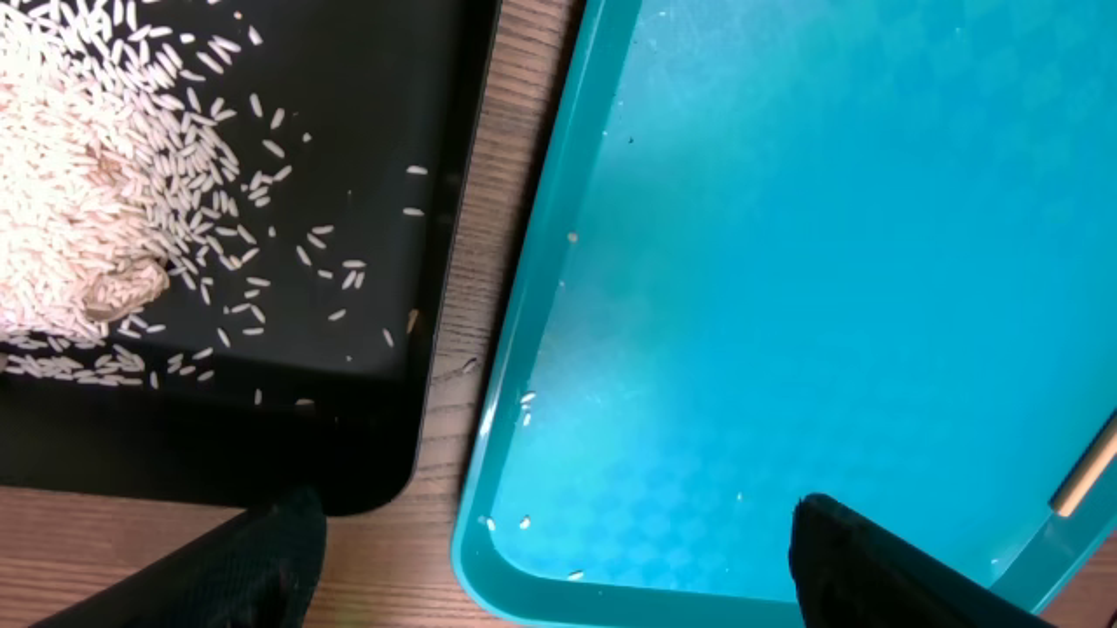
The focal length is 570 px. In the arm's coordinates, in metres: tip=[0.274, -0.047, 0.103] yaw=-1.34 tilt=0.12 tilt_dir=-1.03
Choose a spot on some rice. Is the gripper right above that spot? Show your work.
Rice: pixel (70, 194)
Spot straight below the gripper: (523, 294)
Gap right in the image ≈ -0.133 m
Gap up in the image ≈ 0.033 m
Image right, in the arm's axes = (cos(yaw), sin(yaw)) = (cos(-1.34), sin(-1.34)) = (0.229, -0.973)
Image up, in the arm's axes = (-sin(yaw), cos(yaw)) = (0.973, 0.229)
Move = gap right × image right + gap up × image up = -0.133 × (0.229, -0.973) + 0.033 × (0.973, 0.229) = (0.002, 0.137) m
Goal = tip + move = (0.274, -0.047) + (0.002, 0.137) = (0.276, 0.090) m
Distance to move = √(0.002² + 0.137²) = 0.137 m
Lined up (within 0.02 m)? 0.137 ≥ 0.02, so no
